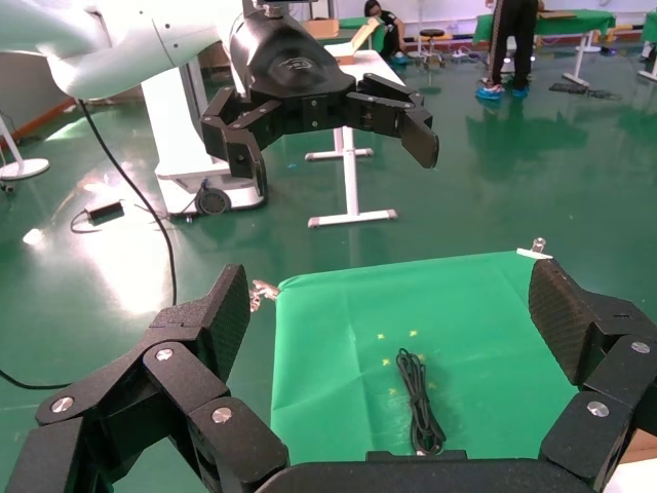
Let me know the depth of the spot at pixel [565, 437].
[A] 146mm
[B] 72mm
[B] 72mm
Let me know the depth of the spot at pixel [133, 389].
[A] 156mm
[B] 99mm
[B] 99mm
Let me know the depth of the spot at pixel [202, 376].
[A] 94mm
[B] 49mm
[A] 94mm
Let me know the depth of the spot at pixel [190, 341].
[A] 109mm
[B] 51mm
[A] 109mm
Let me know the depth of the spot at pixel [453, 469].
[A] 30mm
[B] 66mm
[B] 66mm
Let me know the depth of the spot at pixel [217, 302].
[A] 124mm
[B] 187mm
[A] 124mm
